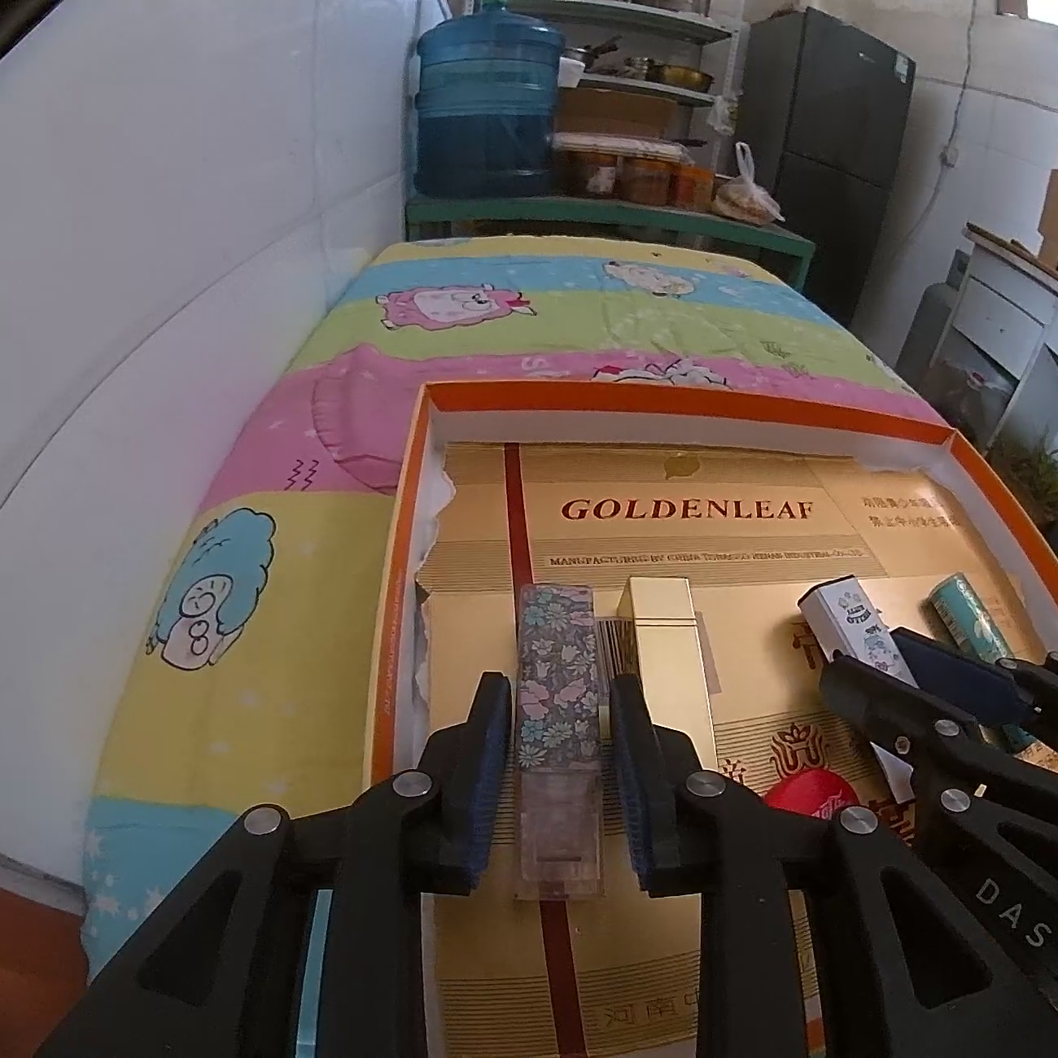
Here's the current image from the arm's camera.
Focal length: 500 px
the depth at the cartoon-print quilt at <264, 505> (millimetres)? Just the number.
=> 179
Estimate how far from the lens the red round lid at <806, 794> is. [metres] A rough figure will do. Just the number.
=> 0.11
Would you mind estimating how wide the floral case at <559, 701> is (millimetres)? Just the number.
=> 19
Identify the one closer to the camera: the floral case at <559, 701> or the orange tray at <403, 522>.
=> floral case
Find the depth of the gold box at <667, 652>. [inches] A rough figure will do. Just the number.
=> 5
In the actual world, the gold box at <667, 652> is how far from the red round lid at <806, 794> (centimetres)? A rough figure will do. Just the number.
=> 5
